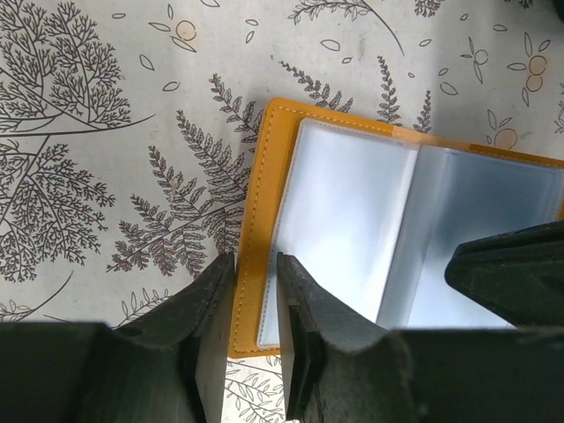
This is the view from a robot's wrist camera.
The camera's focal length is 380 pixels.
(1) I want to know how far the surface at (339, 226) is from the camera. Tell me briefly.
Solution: 16.1 centimeters or so.
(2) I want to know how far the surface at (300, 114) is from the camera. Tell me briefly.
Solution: 14.4 centimeters or so.
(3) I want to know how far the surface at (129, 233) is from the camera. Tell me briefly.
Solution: 15.2 centimeters or so.
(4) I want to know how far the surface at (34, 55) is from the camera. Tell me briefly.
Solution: 13.1 centimeters or so.
